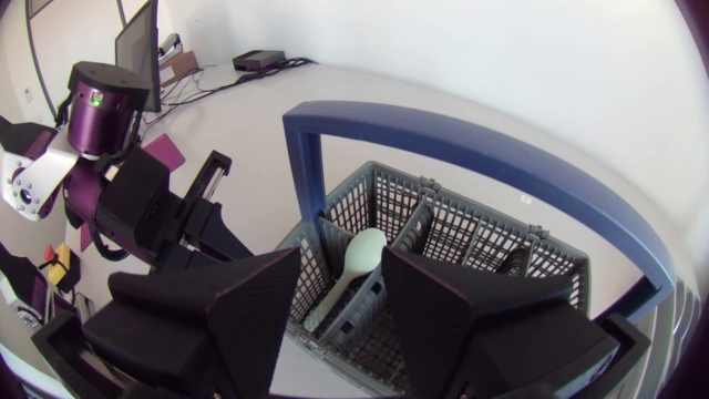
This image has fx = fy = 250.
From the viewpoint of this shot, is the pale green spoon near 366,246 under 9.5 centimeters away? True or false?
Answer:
False.
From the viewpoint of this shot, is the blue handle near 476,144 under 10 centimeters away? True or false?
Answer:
True.
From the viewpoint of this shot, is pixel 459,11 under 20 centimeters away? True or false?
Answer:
False.
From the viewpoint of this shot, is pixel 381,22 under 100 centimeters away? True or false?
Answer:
True.
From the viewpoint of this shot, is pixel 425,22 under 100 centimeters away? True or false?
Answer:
True.
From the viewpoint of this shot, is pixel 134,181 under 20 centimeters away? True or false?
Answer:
True.
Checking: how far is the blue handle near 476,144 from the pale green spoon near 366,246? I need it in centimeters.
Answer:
10.7 centimeters.
